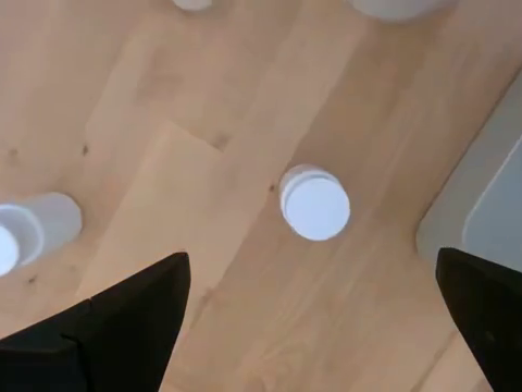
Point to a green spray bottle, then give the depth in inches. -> green spray bottle not found
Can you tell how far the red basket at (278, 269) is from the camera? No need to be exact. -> no red basket visible
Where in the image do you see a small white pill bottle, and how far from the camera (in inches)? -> (314, 204), 8 in
